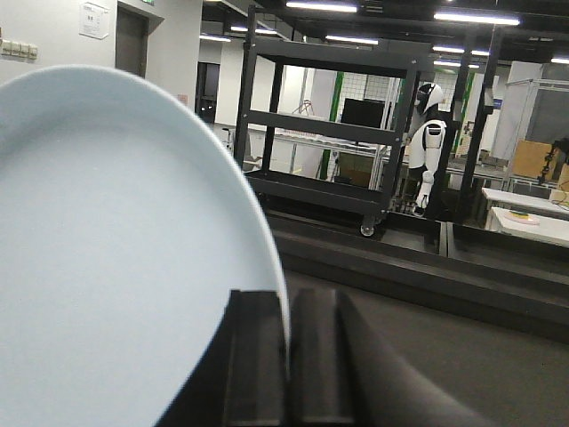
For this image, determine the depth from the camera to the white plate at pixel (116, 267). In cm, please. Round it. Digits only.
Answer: 16
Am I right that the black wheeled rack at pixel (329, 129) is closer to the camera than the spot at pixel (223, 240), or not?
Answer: Nope.
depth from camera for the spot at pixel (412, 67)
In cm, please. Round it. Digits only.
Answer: 175
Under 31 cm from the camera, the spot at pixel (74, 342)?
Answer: Yep.
